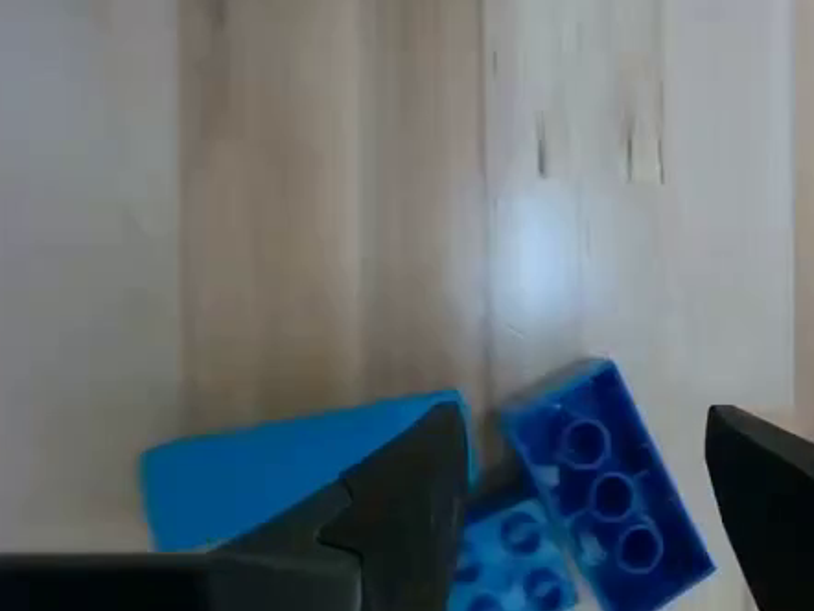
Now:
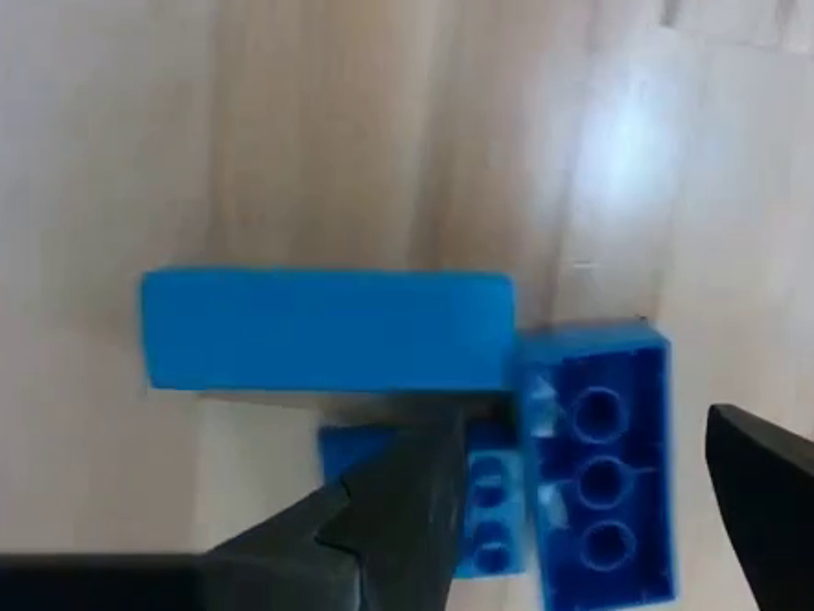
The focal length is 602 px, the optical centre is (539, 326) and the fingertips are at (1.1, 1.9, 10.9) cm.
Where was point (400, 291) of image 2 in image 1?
[367, 417]
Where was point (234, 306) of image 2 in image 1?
[224, 464]
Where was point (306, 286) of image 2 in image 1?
[282, 434]
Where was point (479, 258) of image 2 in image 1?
[426, 381]
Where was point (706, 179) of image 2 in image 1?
[599, 283]
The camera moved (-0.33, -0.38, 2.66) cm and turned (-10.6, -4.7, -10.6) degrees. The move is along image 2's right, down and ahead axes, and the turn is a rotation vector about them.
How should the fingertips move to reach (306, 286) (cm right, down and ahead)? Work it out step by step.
In image 1: (282, 434)
Lens distortion: small
With the camera's turn undone = (282, 434) rotated by (10.6, 4.7, 10.6) degrees = (336, 278)
Parallax in x = 336 − 306 = 30 px
Pixels from centre = 336 − 539 = -203 px
Depth = (focal length × move right − pixels from centre × move ahead) / parallax = (602 × (-0.33) − (-203) × 2.66) / 30 = (-198.66 − (-539.98)) / 30 = 341.32 / 30 = 11.4 cm
Right of the camera = (x − centre x) × depth / focal length = (306 − 539) × 11.4 / 602 = -4.4 cm
Down from the camera = (y − centre y) × depth / focal length = (286 − 326) × 11.4 / 602 = -0.8 cm
Offset = (right, down, depth) − fingertips = (-4.4, -0.8, 11.4) − (1.1, 1.9, 10.9) = (-5.5, -2.7, 0.5) cm
If I closed now, would that point be between the fingertips? no
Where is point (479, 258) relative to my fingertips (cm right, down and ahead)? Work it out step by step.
In image 1: (426, 381)
Lens distortion: small
With the camera's turn undone = (426, 381) rotated by (10.6, 4.7, 10.6) degrees = (478, 253)
Parallax in y = 253 − 258 = -5 px, too small to triangulate
Depth ≈ 13.9 cm
Right of the camera = (x − centre x) × depth / focal length = (479 − 539) × 13.9 / 602 = -1.4 cm
Down from the camera = (y − centre y) × depth / focal length = (258 − 326) × 13.9 / 602 = -1.6 cm
Offset = (right, down, depth) − fingertips = (-1.4, -1.6, 13.9) − (1.1, 1.9, 10.9) = (-2.5, -3.5, 3.0) cm
If I closed now, would that point be between the fingertips? no
